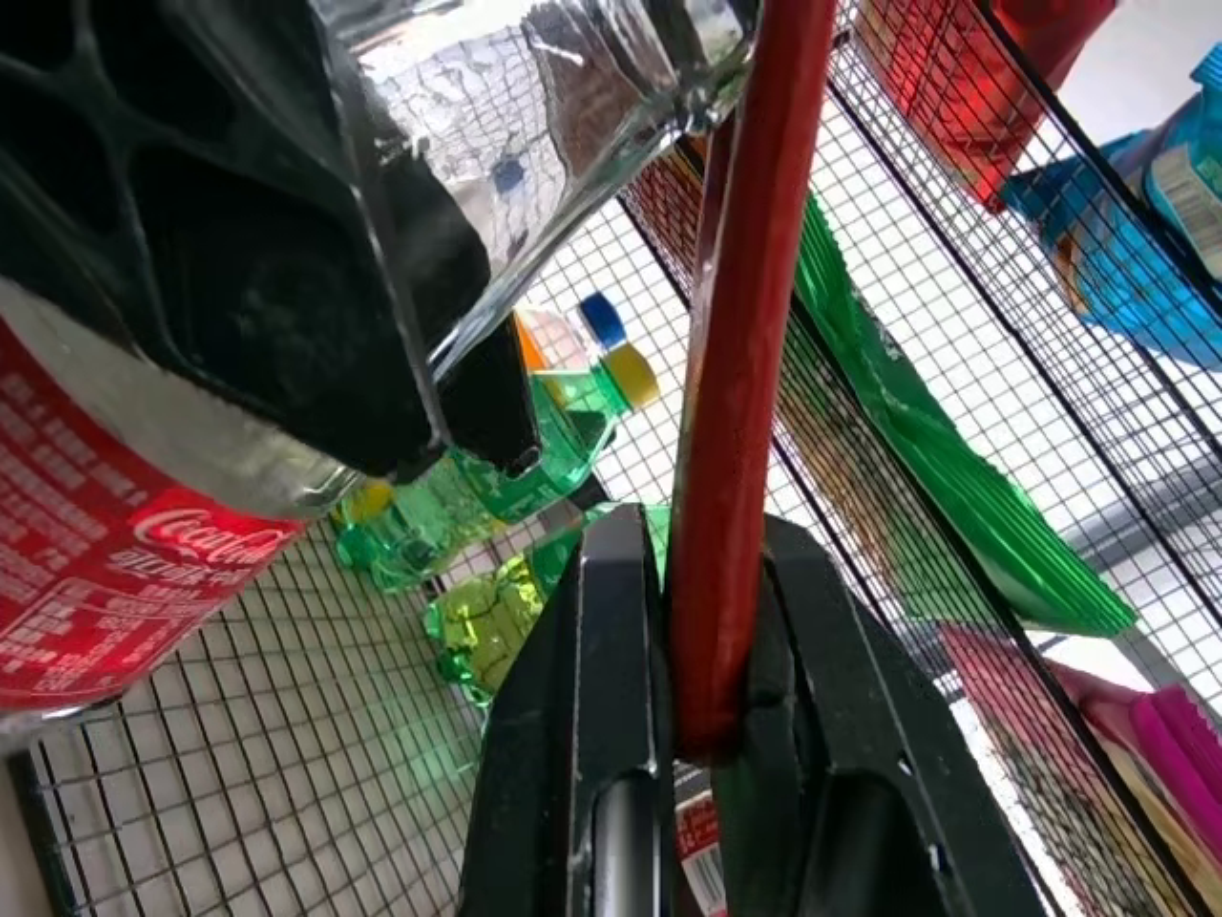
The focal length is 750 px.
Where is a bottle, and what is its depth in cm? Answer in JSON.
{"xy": [464, 501], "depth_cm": 32.6}
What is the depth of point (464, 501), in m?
0.326
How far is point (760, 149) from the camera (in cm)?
6.3
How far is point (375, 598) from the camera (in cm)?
34.2
